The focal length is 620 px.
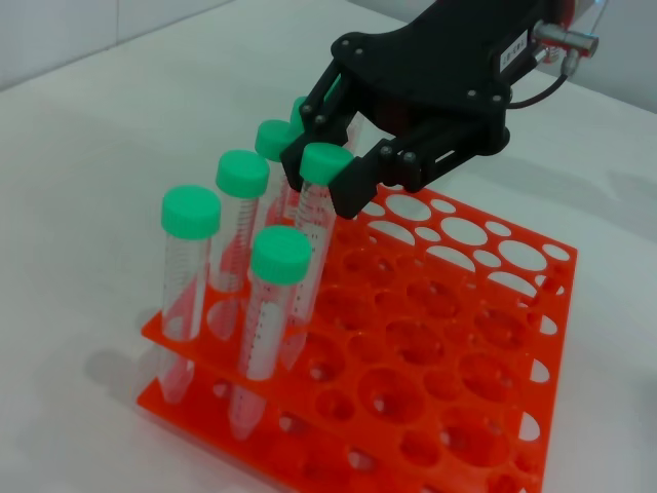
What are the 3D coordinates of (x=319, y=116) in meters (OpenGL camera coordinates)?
(-0.001, 0.055, -0.261)

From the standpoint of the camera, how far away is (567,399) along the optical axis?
13.89 inches

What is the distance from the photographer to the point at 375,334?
11.01 inches

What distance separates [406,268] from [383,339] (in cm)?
6.7

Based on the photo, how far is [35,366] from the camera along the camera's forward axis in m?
0.288

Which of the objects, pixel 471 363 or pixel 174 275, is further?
pixel 471 363

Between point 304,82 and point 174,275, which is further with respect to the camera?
point 304,82

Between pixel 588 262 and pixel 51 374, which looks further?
pixel 588 262

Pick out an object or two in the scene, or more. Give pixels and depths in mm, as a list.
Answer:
- green-capped test tube [313,210]: 258 mm

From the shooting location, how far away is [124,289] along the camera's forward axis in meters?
0.340

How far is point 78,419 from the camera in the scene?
0.272m

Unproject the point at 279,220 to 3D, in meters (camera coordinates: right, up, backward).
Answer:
(-0.021, 0.015, -0.314)

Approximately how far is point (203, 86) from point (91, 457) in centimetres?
37.9

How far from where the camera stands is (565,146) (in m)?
0.641

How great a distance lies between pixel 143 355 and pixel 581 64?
2.372ft

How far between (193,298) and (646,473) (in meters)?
0.250

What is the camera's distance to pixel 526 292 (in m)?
0.418

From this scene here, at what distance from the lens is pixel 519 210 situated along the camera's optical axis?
1.688 feet
